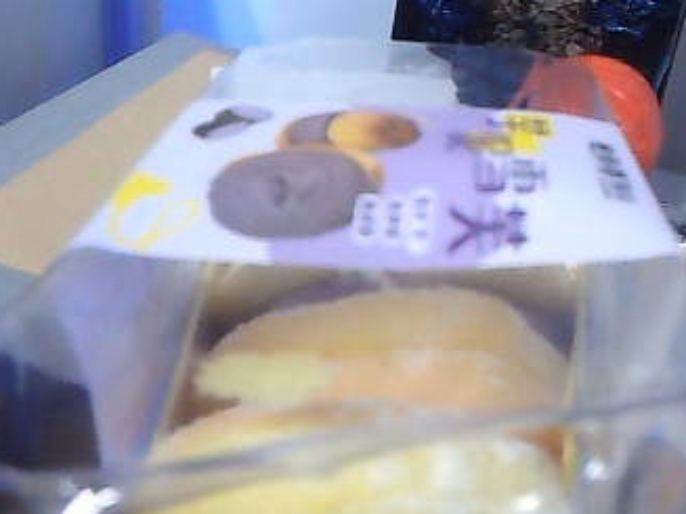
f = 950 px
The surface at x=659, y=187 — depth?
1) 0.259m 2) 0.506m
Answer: 2
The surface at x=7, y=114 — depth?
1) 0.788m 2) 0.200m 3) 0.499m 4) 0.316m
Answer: 1
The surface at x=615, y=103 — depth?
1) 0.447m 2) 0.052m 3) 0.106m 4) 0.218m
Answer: 1
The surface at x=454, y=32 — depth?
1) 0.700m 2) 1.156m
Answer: 1
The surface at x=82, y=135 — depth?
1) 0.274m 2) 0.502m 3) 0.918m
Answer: 2
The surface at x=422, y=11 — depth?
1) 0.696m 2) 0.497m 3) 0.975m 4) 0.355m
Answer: 1
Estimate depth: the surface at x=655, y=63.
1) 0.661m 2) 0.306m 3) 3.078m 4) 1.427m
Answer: 1
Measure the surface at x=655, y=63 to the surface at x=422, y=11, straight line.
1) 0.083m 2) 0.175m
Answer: 2
